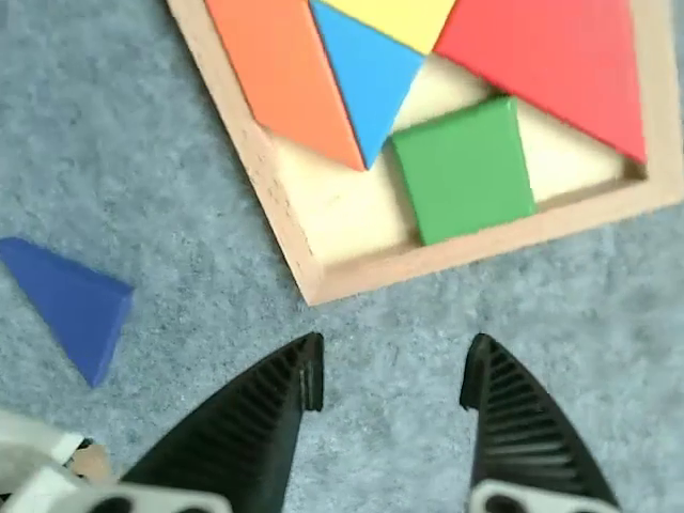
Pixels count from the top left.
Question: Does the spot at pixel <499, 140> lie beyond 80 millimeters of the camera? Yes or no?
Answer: yes

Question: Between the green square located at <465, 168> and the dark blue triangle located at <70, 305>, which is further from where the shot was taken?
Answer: The dark blue triangle is more distant.

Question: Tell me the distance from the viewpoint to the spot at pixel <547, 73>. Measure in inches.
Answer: Close to 5.1 inches.

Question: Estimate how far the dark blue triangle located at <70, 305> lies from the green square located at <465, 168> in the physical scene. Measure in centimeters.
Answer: My estimate is 14.1 centimeters.

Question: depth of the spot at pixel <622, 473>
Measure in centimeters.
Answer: 20.1 centimeters.

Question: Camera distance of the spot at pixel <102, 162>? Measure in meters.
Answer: 0.155 meters or so.

